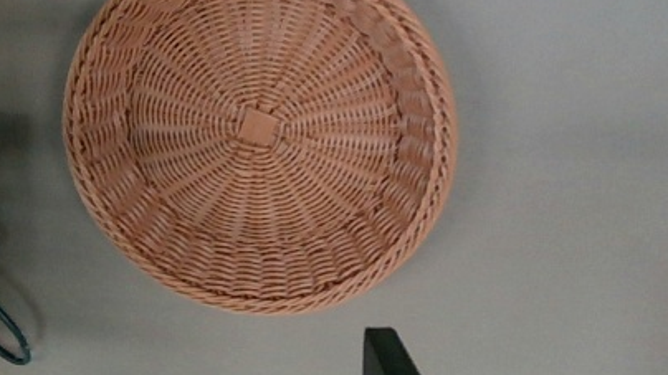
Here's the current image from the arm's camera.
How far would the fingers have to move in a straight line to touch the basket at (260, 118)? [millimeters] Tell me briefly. 353mm from the fingertips.
